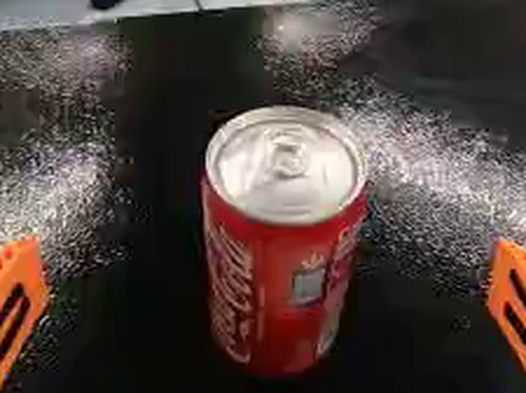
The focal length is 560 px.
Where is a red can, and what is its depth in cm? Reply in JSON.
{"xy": [284, 167], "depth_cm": 19.9}
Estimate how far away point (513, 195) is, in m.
0.32
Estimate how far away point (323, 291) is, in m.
0.21
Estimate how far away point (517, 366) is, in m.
0.24
